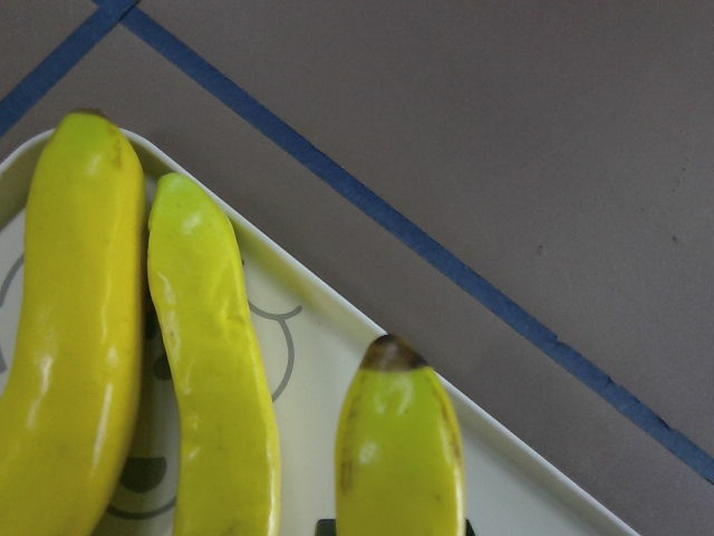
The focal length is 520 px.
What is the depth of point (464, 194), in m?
0.23
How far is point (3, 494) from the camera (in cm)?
14.4
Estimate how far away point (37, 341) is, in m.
0.15
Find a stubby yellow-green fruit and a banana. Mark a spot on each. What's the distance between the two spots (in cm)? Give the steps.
Stubby yellow-green fruit: at (229, 469), depth ~ 16.2 cm
Banana: at (68, 402), depth ~ 15.3 cm
Gap across the image ~ 5.1 cm
Depth gap = 16.2 - 15.3 = 0.9 cm
Straight-line distance = sqrt(gap across the image**2 + depth gap**2) = sqrt(5.1**2 + 0.9**2) = 5.2 cm
